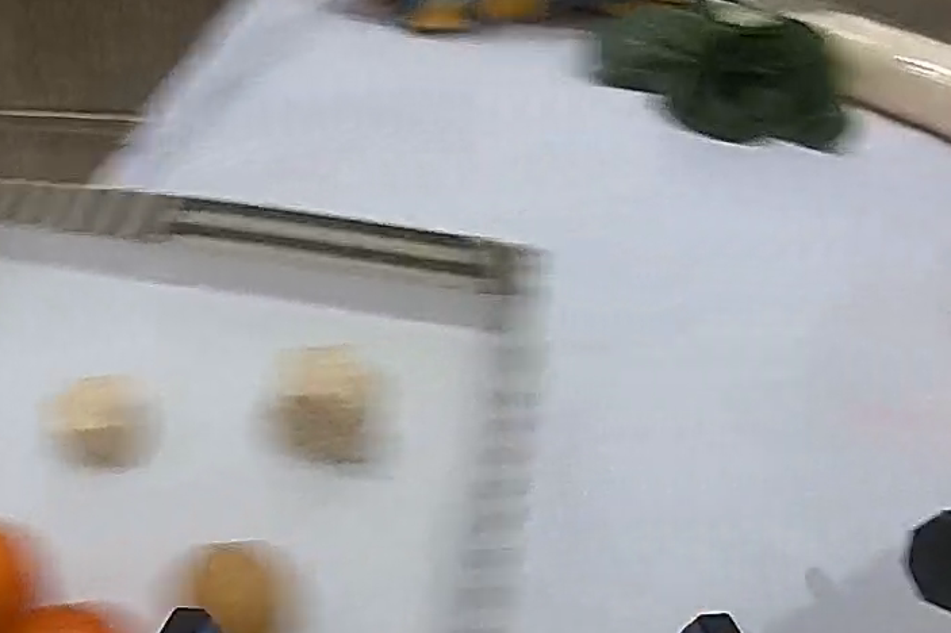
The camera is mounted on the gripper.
The true width of the pale rough chunk at 326,391 is 2.7 cm.
The picture puts the pale rough chunk at 326,391 at a depth of 21.9 cm.
